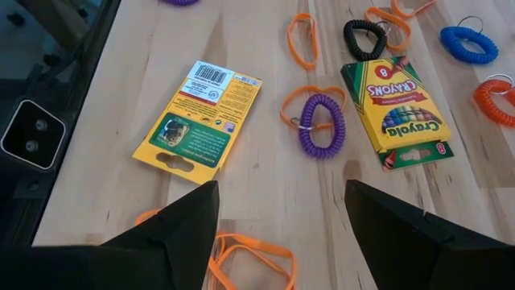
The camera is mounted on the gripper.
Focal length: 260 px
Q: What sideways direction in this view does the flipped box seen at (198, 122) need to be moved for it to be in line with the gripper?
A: Right.
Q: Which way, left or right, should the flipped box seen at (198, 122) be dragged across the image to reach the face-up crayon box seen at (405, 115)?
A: Right.
